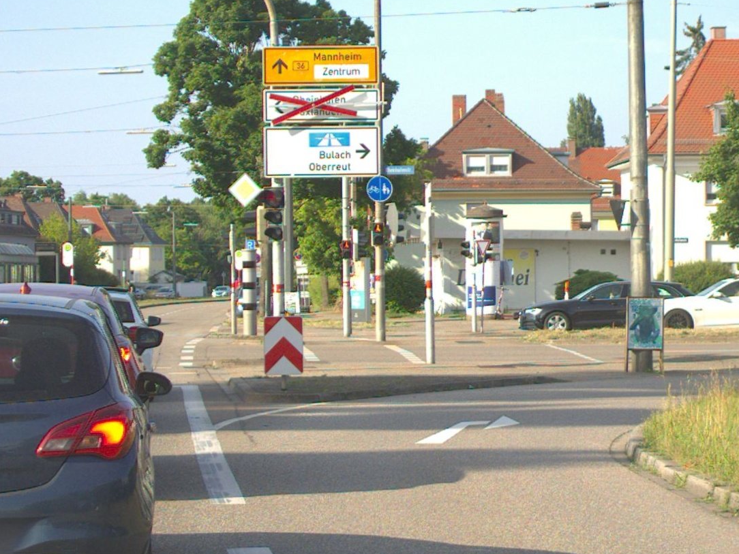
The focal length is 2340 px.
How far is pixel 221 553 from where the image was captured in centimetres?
1343

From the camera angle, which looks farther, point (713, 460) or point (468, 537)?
point (713, 460)

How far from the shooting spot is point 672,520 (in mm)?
15532

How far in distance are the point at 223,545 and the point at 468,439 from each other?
31.9 feet

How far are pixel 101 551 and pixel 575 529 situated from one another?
5648mm

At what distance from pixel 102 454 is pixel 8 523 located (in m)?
0.49

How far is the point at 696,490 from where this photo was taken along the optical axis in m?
17.7

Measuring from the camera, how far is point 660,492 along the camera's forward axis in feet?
57.7

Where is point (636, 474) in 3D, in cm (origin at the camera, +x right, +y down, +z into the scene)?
(220, 162, 1916)

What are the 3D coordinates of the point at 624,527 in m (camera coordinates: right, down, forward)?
(1.64, 1.61, 15.01)

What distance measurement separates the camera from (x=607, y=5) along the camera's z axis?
3916 centimetres

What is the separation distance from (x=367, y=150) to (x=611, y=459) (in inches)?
757

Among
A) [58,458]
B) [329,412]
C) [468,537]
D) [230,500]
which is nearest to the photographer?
[58,458]

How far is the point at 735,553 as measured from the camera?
45.1ft

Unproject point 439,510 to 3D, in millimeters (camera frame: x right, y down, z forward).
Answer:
(482, 1596, 16101)

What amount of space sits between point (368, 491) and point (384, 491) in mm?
116

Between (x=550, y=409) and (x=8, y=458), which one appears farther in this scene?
(x=550, y=409)

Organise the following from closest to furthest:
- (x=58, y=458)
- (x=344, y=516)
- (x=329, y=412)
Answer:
(x=58, y=458), (x=344, y=516), (x=329, y=412)

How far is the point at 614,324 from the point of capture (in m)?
55.0

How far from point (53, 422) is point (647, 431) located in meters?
15.5

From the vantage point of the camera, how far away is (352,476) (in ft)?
61.5

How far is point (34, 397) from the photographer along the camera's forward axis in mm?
9941

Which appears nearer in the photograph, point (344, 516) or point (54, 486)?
point (54, 486)
